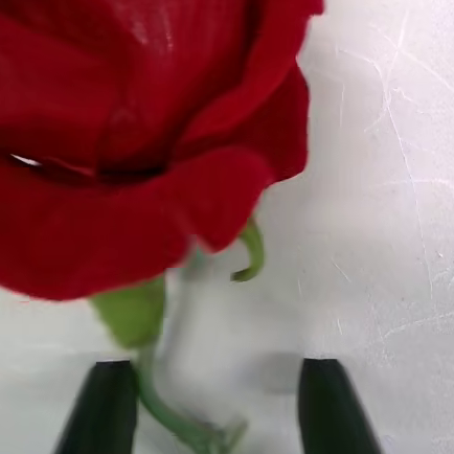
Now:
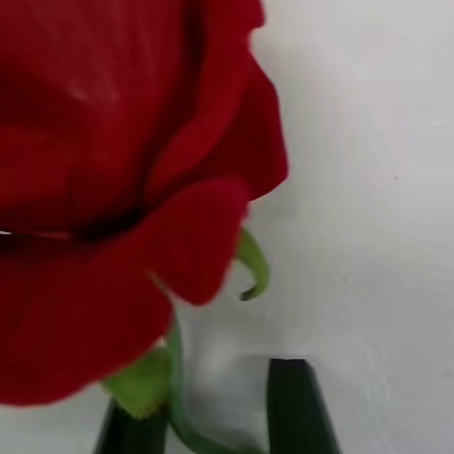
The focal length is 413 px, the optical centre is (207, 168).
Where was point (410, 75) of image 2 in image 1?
out of view
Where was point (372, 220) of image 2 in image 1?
out of view
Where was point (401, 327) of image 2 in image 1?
out of view
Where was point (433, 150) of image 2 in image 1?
out of view
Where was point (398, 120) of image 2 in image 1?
out of view
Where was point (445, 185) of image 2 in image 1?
out of view
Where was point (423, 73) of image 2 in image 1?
out of view
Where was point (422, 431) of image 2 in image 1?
out of view
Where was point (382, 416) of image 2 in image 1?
out of view
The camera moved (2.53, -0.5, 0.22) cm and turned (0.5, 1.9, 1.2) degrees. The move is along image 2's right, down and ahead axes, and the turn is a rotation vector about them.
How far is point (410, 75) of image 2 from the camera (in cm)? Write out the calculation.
Match in image 1: out of view, so can't triangulate
Estimated depth ~ 9.9 cm
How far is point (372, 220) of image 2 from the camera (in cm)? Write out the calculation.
Match in image 1: out of view, so can't triangulate
Estimated depth ~ 10.2 cm
